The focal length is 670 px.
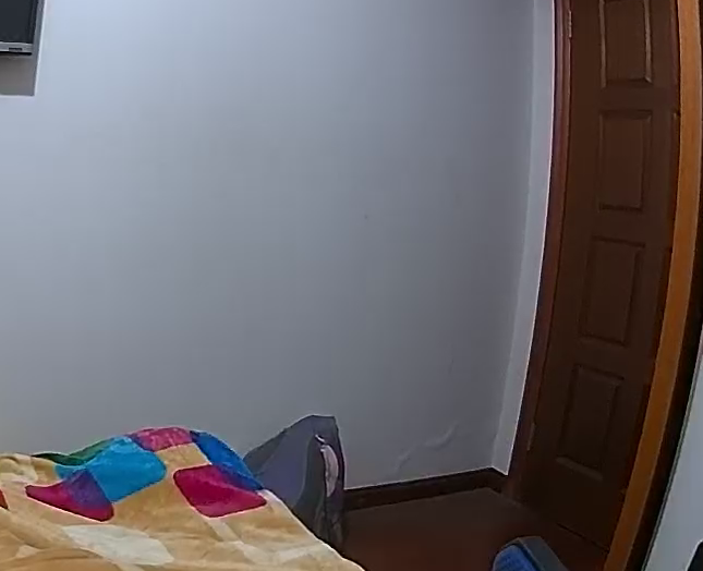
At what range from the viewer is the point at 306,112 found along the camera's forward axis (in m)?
1.851

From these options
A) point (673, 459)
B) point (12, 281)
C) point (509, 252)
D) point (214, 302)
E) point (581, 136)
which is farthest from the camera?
point (509, 252)

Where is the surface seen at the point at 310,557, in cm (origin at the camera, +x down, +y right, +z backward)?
(34.4, -4.4, -80.5)

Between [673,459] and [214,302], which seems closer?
[673,459]

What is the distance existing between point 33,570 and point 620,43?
222.1 centimetres

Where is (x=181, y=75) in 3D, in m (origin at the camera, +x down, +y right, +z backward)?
(-0.549, -0.418, -1.636)

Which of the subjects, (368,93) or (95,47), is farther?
(368,93)

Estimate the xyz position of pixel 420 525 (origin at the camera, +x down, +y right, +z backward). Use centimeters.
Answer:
(77.1, 24.5, -209.1)

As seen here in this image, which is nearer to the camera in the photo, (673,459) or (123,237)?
(673,459)

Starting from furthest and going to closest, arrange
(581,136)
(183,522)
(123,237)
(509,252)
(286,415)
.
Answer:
(509,252)
(581,136)
(286,415)
(123,237)
(183,522)

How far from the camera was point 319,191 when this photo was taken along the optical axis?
1906mm

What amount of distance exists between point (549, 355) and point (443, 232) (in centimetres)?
58.3

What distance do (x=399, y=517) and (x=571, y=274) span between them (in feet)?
3.287

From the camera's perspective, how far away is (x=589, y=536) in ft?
6.704

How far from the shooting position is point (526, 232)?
94.35 inches

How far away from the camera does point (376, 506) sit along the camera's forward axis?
86.41 inches

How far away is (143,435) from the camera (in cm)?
98.4

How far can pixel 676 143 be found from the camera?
1869 mm

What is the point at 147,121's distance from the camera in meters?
1.602

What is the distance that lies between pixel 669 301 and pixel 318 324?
3.427 feet

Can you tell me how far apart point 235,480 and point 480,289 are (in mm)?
1525

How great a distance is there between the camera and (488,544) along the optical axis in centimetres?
201.2

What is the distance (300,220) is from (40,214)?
0.715 meters
